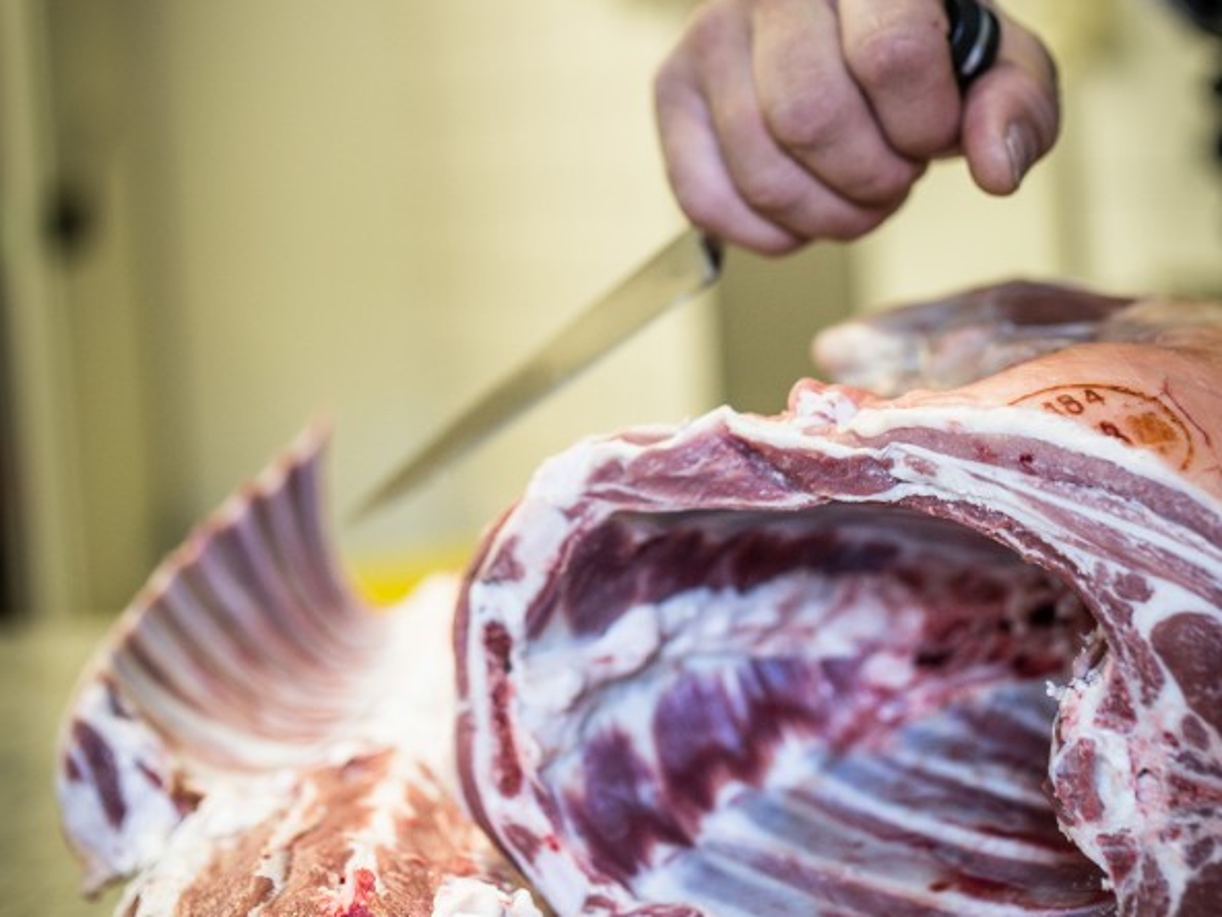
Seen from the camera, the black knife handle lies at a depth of 75.0 centimetres.
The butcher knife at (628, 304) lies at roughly 86.0 centimetres from the camera.
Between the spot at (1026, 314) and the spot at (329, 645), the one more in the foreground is the spot at (1026, 314).
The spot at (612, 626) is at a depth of 75.2 centimetres.
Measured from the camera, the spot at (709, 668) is 78.7 centimetres away.
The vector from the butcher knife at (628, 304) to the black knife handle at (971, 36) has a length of 16.1 centimetres.
